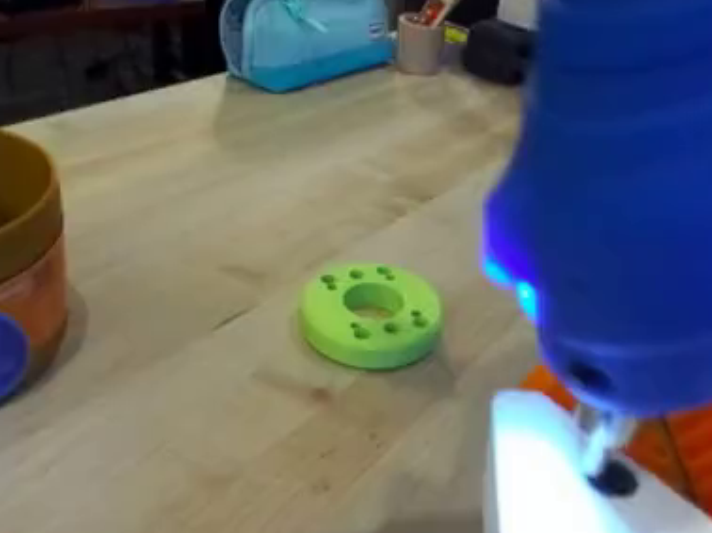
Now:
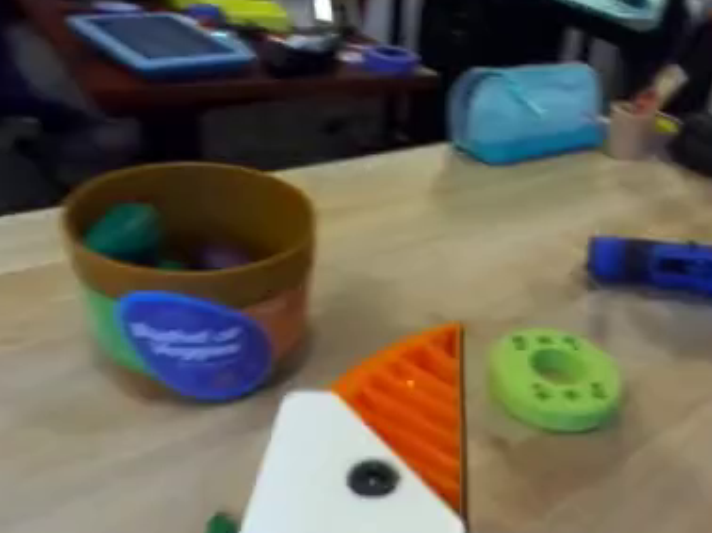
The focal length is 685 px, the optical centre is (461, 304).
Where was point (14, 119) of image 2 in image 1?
out of view
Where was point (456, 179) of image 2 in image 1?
[237, 113]
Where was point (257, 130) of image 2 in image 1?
[0, 82]
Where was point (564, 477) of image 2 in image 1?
[395, 416]
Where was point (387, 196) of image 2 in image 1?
[156, 140]
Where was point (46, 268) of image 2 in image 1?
out of view
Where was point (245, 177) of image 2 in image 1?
out of view
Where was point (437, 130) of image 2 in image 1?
[219, 63]
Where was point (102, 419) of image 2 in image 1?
out of view
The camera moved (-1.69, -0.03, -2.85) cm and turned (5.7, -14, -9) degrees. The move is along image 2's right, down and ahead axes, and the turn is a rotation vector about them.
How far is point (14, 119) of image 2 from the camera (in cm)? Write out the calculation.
Match in image 1: out of view, so can't triangulate
Depth ≈ 191.2 cm
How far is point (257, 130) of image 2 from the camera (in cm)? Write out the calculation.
Match in image 1: (0, 82)
Lens distortion: small
With the camera's turn undone = (0, 82) rotated by (-5.7, 14, 9) degrees = (249, 128)
Parallax in x = 249 − 257 = -8 px, too small to triangulate
Depth ≈ 249.8 cm
